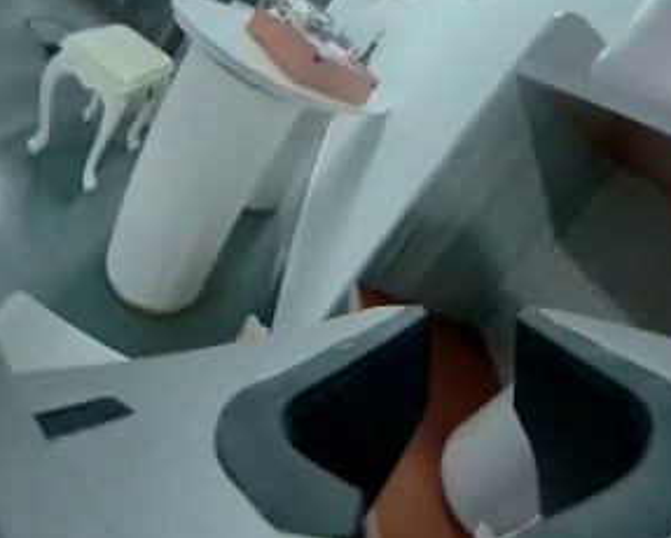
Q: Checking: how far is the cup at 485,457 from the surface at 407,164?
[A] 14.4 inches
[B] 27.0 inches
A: [B]
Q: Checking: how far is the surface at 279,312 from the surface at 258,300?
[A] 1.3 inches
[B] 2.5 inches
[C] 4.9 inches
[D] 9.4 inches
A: [C]
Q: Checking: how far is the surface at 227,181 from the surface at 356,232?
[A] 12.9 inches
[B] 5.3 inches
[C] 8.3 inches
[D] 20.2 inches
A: [A]
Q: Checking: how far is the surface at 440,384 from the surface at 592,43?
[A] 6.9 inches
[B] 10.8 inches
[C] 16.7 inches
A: [B]
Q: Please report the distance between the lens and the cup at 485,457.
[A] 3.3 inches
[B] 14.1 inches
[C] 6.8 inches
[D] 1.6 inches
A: [C]
